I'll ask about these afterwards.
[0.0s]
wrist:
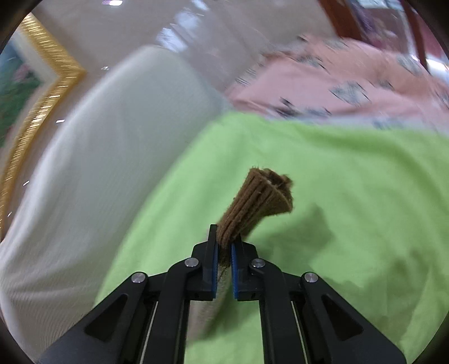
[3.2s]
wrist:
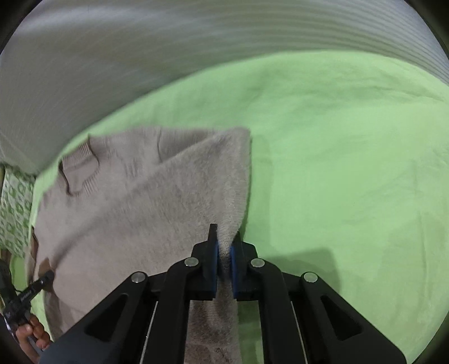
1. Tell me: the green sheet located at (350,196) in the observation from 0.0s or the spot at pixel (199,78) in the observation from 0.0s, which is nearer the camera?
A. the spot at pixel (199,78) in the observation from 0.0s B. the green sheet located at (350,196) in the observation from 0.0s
B.
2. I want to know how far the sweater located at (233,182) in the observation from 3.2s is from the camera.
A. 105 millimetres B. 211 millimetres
A.
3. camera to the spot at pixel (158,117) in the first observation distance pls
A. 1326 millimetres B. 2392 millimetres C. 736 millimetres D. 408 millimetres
D.
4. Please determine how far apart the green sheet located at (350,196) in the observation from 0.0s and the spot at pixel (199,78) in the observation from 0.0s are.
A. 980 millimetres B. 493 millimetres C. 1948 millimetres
B.
